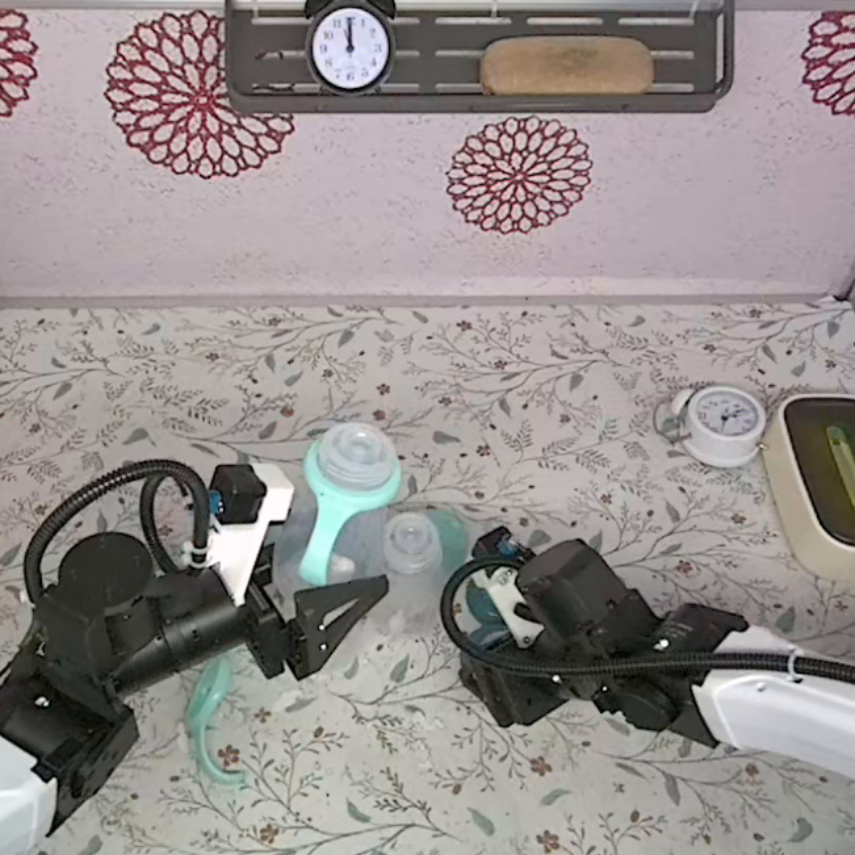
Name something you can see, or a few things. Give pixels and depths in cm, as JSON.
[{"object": "white small alarm clock", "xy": [725, 423], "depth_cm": 107.0}, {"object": "wooden brush", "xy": [510, 66], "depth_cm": 92.2}, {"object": "cream box dark lid", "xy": [846, 491], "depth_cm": 98.7}, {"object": "black alarm clock", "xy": [350, 45], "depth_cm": 91.7}]
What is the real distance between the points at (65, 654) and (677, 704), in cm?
38.3
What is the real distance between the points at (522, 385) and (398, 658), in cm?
38.2
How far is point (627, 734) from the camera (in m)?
0.893
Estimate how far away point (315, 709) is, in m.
0.909
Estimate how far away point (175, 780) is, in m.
0.867
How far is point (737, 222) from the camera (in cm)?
120.4
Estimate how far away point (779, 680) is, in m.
0.568
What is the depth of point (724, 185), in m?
1.156
